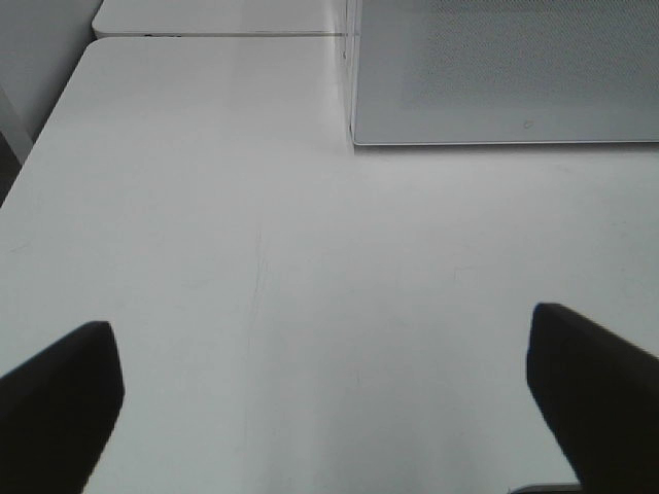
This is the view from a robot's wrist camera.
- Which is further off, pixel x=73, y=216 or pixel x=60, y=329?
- Pixel x=73, y=216
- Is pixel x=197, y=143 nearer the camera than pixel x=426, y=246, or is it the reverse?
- Pixel x=426, y=246
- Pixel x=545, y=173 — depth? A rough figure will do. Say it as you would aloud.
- Fifty-three centimetres
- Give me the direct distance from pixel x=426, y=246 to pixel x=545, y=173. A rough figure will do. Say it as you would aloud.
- Sixteen centimetres
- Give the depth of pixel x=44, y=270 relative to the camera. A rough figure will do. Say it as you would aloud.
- Forty-five centimetres
